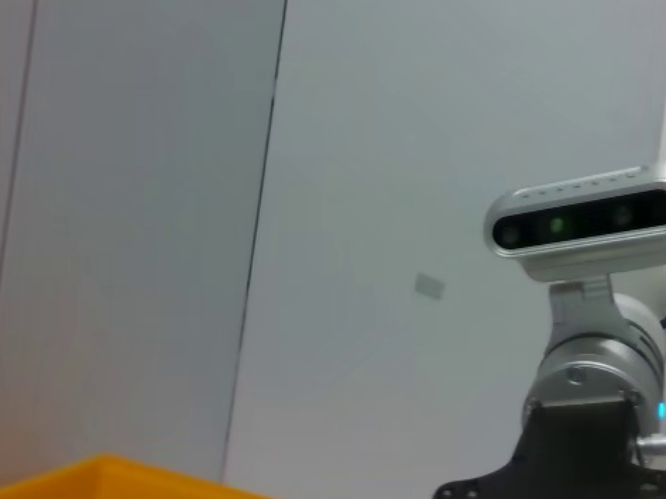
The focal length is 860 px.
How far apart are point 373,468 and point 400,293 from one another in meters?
0.181

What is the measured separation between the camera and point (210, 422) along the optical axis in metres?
0.888

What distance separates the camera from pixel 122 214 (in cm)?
67.6

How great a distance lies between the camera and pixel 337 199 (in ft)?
2.970

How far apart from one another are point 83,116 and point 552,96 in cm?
45.9

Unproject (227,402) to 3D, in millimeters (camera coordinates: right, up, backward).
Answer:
(-112, -163, -921)

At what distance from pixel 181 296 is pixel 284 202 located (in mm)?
185

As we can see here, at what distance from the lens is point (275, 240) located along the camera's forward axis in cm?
92.4

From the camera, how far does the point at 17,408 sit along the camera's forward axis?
58.8 cm

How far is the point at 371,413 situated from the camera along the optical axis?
894mm

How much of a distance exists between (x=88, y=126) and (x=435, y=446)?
47.7 centimetres

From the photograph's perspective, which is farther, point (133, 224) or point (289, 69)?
point (289, 69)

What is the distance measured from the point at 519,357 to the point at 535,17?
0.335 metres

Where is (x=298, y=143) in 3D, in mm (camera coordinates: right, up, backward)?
(-37, 114, -916)

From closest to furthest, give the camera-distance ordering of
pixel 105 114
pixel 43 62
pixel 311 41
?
pixel 43 62 → pixel 105 114 → pixel 311 41

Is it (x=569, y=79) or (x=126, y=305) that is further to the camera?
(x=569, y=79)

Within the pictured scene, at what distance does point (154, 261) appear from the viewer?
0.734m

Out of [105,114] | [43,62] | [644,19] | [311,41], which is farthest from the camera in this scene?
[311,41]

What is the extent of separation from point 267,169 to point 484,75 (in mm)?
248

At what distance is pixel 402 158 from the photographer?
88.6 cm

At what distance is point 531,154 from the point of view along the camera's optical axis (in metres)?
0.850

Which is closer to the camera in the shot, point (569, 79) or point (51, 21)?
point (51, 21)

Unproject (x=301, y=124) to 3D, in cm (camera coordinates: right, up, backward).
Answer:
(-3.4, 13.4, -91.5)
